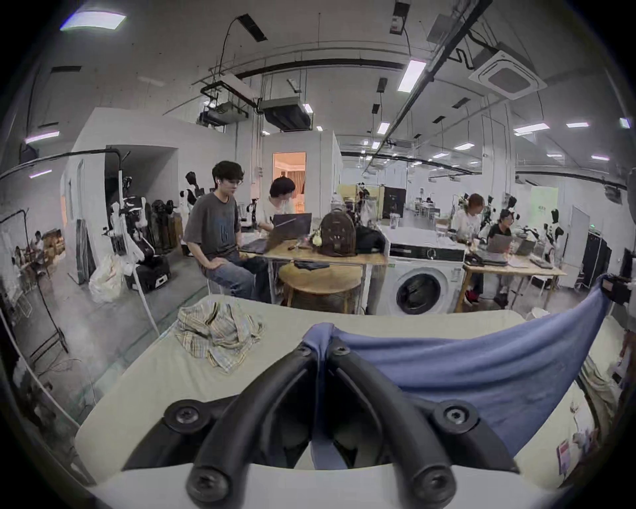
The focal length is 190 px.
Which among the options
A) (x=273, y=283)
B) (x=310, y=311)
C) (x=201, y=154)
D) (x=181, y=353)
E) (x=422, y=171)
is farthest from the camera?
(x=422, y=171)

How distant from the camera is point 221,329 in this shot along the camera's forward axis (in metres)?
0.58

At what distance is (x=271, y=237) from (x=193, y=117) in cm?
553.7

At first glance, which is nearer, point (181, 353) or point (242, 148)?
point (181, 353)

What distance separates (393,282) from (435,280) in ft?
1.08

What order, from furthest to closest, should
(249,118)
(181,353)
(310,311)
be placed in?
1. (249,118)
2. (310,311)
3. (181,353)

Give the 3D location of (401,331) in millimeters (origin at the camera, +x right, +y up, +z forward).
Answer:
(376, -347, 757)

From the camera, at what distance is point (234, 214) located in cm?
148.8

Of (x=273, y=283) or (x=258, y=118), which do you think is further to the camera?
(x=258, y=118)

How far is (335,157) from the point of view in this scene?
19.219ft

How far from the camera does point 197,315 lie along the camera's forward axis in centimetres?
63.3

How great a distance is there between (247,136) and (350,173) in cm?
423.9

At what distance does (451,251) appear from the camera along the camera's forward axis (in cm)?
106.8

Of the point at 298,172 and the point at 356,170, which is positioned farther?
the point at 356,170

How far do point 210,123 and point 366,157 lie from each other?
5863 millimetres

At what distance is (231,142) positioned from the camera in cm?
478.2

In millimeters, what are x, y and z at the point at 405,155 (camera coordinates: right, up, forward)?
(3677, 4173, 6692)

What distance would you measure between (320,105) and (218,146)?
3.89m

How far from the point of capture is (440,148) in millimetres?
6097

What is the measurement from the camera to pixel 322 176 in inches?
220.97

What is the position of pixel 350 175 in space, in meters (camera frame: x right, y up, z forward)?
(1.328, 3.257, 7.208)

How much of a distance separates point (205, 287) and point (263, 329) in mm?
1911

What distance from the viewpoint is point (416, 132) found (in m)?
6.08
